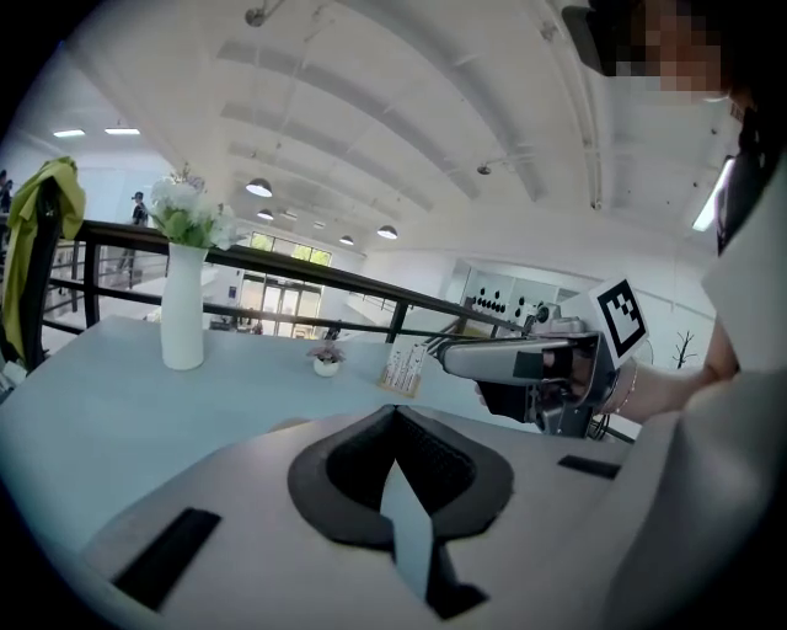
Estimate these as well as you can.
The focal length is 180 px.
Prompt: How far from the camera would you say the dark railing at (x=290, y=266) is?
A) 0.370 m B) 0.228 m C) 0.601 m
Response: C

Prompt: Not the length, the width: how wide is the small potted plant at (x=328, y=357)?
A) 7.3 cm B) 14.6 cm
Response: A

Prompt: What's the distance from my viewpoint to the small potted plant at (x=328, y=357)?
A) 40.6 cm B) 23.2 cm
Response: A

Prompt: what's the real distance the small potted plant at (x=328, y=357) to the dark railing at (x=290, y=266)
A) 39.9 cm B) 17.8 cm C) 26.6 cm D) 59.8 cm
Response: A

